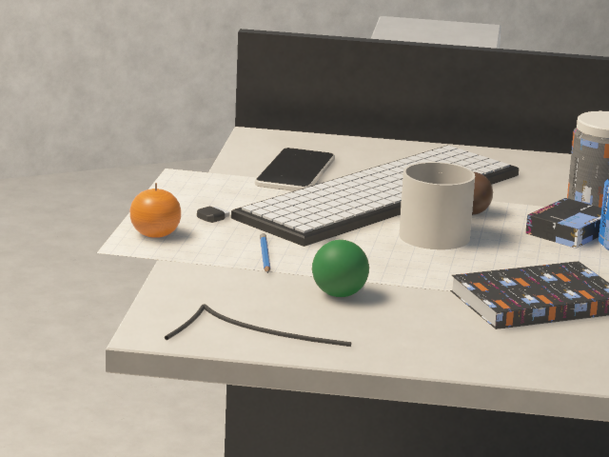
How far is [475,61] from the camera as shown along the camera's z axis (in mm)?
2743

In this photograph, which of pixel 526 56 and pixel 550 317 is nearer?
pixel 550 317

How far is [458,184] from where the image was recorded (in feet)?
7.495

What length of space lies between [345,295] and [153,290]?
222 millimetres

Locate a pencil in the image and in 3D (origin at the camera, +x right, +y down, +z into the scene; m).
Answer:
[265,252], at (-0.048, 0.029, 2.250)

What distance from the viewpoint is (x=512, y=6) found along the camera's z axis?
535.1 cm

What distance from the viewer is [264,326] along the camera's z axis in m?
2.061

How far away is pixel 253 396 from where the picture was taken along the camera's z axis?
117.28 inches

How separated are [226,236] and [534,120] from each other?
2.124 ft

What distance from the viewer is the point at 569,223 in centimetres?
234.2

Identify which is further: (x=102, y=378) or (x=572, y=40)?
(x=572, y=40)

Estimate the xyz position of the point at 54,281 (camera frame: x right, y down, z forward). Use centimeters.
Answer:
(-56.8, 12.0, 421.4)

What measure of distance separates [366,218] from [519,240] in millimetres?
195

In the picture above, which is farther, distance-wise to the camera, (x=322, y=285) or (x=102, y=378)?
(x=102, y=378)

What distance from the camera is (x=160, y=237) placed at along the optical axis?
7.563ft

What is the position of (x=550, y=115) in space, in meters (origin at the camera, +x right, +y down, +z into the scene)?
(0.366, -0.168, 2.756)

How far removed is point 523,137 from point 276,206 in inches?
21.45

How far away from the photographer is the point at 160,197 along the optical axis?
2.279 metres
